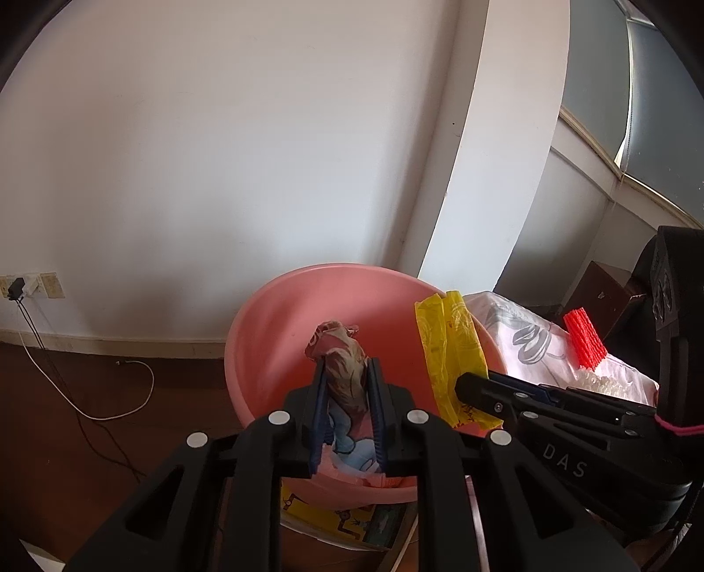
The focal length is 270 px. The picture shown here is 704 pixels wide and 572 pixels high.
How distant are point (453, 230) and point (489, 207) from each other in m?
0.107

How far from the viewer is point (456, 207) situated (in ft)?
1.657

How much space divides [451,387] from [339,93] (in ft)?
1.716

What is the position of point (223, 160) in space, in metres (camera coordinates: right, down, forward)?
(-0.247, -0.270, 0.438)

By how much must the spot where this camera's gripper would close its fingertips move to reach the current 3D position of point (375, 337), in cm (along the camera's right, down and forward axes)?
(2.9, 1.1, 19.0)

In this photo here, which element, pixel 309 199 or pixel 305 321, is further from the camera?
pixel 309 199

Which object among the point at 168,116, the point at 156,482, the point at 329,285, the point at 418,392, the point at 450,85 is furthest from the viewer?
the point at 450,85

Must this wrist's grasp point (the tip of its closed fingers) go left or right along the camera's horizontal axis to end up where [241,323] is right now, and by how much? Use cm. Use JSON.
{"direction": "left", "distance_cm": 7.9}

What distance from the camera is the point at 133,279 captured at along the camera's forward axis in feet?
1.705

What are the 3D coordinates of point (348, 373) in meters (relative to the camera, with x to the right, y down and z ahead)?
(-0.001, 0.030, 0.108)

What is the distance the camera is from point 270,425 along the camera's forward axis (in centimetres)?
7.4

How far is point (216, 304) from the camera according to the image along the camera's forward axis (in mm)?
638

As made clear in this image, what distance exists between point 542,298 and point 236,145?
152.6cm

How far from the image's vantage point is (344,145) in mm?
483

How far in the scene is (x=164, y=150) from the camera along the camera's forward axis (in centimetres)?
38.1

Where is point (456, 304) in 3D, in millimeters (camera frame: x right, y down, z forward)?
(73, 4, 176)

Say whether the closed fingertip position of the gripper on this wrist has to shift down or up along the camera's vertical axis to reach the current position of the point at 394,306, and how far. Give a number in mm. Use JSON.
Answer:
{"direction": "up", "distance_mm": 26}

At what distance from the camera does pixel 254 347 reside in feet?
0.685

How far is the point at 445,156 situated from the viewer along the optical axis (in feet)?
1.527

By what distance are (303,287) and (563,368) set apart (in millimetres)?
338

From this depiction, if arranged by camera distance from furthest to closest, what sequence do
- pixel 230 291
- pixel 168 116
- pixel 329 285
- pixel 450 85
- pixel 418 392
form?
1. pixel 230 291
2. pixel 450 85
3. pixel 168 116
4. pixel 418 392
5. pixel 329 285

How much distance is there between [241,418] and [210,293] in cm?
56.7

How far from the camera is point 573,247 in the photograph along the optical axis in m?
1.038

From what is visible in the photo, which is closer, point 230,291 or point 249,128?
point 249,128

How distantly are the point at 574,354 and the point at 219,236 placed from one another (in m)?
0.688

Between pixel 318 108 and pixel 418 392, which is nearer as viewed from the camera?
pixel 418 392

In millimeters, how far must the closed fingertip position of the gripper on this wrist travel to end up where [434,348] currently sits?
62
